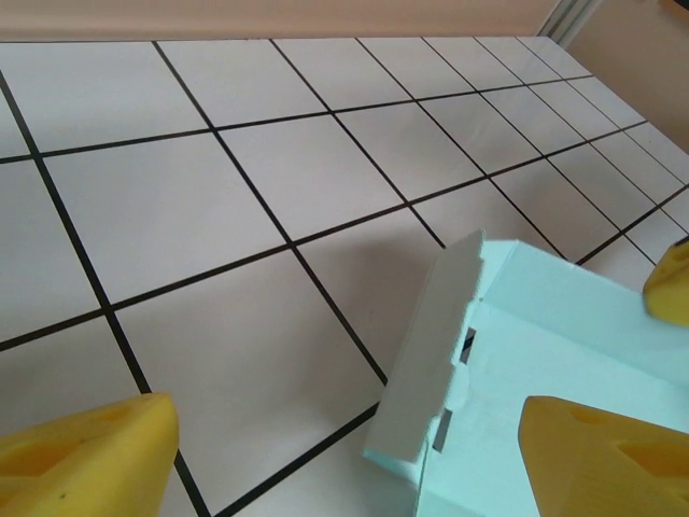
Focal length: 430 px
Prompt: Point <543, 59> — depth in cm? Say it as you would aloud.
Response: fifty-eight centimetres

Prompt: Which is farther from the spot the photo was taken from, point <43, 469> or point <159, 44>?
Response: point <159, 44>

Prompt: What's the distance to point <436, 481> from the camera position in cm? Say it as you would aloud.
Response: nineteen centimetres

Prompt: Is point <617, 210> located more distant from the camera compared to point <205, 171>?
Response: yes

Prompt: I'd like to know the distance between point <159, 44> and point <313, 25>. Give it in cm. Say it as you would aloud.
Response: sixteen centimetres

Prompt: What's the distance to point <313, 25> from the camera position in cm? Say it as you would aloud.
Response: forty-one centimetres

